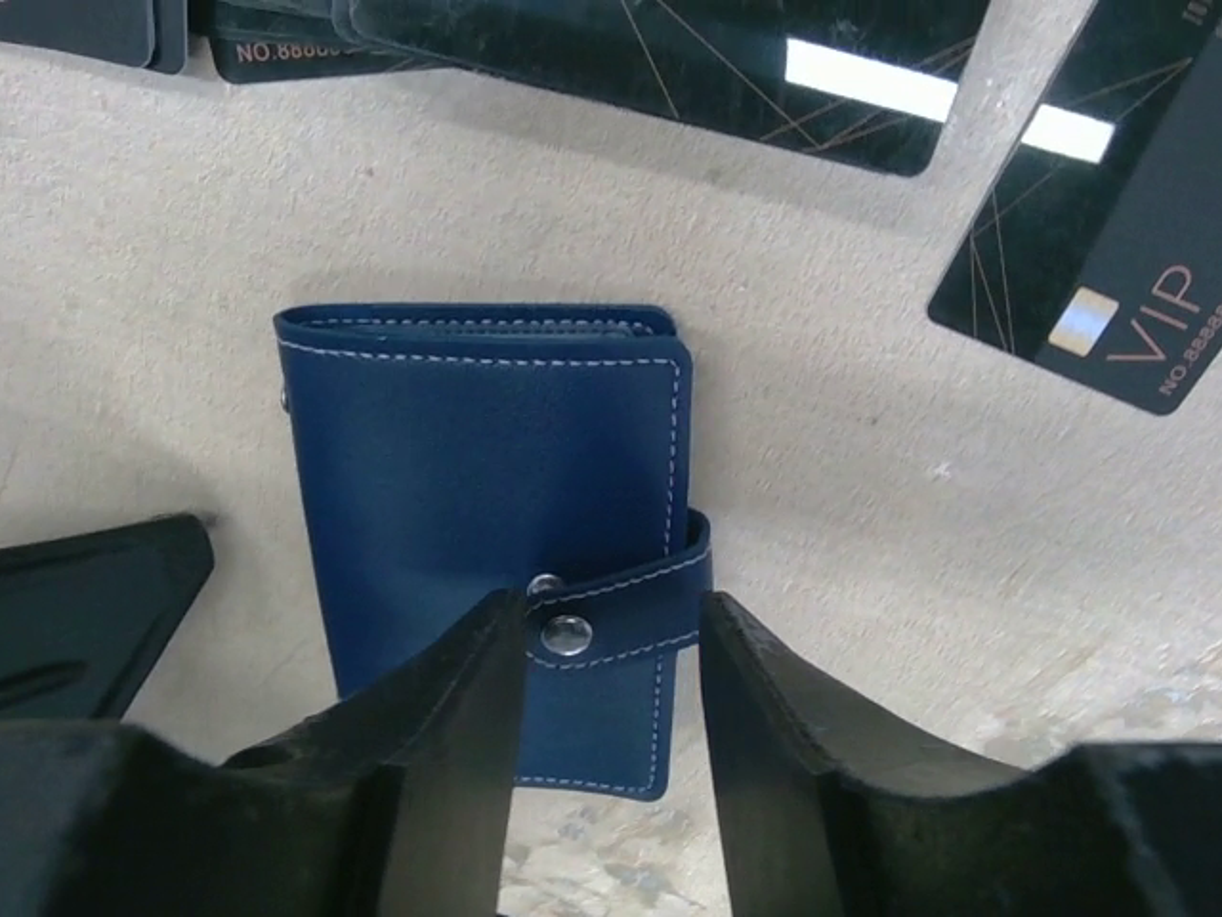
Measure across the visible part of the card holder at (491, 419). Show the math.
Physical span ≈ 7.5 cm
Edge pixels: (312, 552), (709, 552)
Span in pixels = 709 - 312 = 397 px
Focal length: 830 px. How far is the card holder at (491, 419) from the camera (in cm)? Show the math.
Depth = focal length * physical span / span in pixels = 830 * 7.5 / 397 = 15.7 cm
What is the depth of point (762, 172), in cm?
14.4
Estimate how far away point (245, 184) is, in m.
0.150
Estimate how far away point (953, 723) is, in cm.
19.5
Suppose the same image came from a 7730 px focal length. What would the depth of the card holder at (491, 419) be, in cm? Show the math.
Depth = focal length * physical span / span in pixels = 7730 * 7.5 / 397 = 146.0 cm
